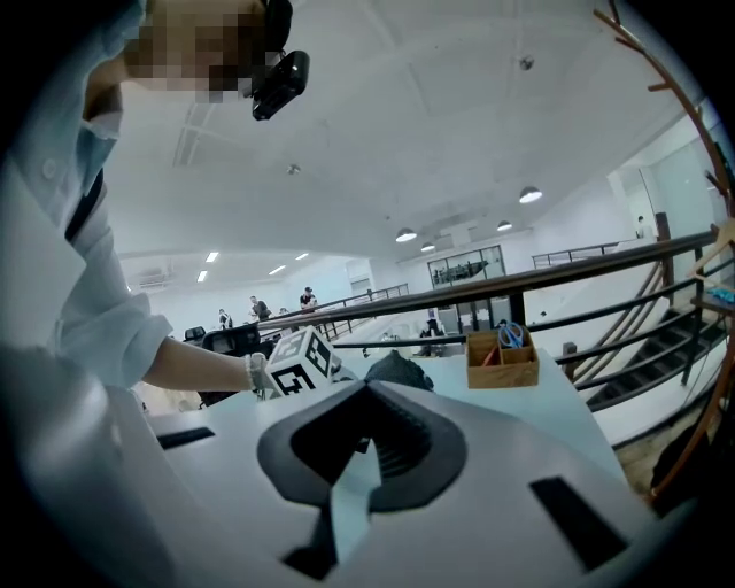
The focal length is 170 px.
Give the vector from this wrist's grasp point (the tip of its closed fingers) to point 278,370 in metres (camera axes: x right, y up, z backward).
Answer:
(-0.112, -0.045, -0.092)

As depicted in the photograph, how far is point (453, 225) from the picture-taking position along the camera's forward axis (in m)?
5.549

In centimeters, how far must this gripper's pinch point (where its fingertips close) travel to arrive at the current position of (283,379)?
15.4

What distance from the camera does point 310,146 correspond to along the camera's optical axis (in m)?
2.256

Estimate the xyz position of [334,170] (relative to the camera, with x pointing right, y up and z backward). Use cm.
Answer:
(-70.1, 246.2, -294.8)

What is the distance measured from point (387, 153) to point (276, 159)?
2027 millimetres

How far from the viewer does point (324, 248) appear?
3.868 metres

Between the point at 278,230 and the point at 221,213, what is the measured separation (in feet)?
3.473

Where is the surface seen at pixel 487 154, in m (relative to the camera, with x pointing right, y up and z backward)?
(2.609, 3.138, -2.771)

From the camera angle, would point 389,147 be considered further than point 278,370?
Yes

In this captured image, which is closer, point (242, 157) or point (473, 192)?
point (242, 157)

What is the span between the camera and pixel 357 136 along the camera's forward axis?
7.494ft

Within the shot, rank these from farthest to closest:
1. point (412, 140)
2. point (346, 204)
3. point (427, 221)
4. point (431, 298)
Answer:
point (427, 221) > point (346, 204) > point (412, 140) > point (431, 298)

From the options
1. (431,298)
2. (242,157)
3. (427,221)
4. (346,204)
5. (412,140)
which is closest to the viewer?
(431,298)

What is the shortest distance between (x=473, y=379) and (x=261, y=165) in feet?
12.334

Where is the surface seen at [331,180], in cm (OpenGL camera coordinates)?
(-82.0, 240.8, -320.9)

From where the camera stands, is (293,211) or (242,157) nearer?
(242,157)

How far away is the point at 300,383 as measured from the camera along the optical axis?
0.647ft

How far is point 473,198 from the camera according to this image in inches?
180.95

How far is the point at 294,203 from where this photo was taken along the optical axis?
306.5 cm

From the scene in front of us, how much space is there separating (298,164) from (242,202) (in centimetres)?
117.8

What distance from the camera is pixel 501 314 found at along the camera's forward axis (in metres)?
6.260

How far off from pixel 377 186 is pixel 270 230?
2.591 m

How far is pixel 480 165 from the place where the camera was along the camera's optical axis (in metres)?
3.175

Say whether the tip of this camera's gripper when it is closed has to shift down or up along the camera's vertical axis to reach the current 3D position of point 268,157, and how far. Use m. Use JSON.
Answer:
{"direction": "up", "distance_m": 2.325}

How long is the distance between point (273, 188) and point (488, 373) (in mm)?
3788

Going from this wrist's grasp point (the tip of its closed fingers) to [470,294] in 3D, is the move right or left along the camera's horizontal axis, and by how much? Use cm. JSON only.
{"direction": "right", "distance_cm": 43.1}
